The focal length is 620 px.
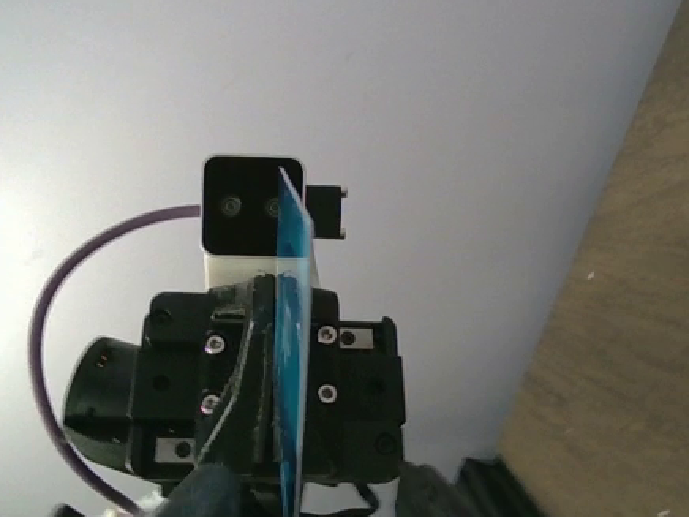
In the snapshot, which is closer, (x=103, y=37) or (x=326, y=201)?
(x=326, y=201)

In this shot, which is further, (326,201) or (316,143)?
(316,143)

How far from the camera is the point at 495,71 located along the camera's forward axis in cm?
70.7

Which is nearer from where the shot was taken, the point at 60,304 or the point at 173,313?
the point at 173,313

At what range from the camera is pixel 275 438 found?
0.628 feet

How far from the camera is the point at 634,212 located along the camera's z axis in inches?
22.63

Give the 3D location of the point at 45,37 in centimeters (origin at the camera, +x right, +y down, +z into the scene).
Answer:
(-33.4, -24.7, 67.2)

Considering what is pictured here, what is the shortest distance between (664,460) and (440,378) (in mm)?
332

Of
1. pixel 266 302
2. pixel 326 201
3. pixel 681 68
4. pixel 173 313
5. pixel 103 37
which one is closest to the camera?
pixel 266 302

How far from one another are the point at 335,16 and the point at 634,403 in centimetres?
49.3

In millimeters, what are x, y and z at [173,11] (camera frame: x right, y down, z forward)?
(-191, -273, 679)

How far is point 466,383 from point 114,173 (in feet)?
1.56

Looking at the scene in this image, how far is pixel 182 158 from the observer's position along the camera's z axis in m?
0.69

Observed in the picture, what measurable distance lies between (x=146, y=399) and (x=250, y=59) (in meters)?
0.54

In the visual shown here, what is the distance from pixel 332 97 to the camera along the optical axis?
27.47 inches

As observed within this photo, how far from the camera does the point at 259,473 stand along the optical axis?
0.658ft

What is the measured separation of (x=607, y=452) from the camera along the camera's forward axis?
0.47 metres

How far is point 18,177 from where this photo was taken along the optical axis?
68.4cm

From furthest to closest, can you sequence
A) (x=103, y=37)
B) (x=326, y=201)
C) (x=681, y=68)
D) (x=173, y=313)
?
(x=103, y=37)
(x=681, y=68)
(x=326, y=201)
(x=173, y=313)

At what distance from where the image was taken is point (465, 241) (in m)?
0.72

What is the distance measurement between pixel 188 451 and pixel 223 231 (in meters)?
0.09

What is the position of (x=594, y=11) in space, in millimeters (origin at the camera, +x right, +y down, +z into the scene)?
(278, -274, 708)

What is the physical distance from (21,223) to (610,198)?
640mm
